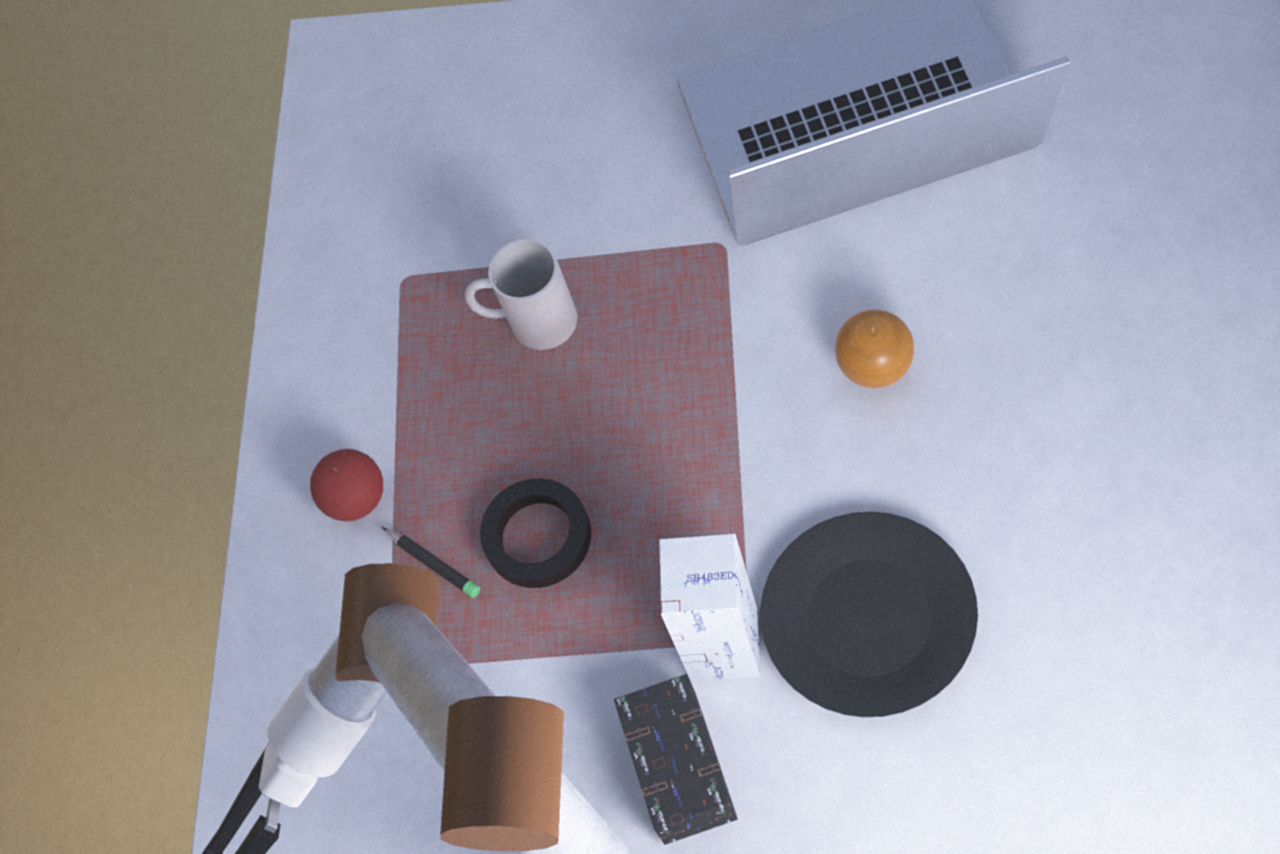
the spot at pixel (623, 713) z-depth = 1.7 m
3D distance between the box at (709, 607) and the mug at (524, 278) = 0.5 m
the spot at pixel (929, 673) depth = 1.8 m
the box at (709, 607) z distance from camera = 1.6 m
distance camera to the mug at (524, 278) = 2.0 m
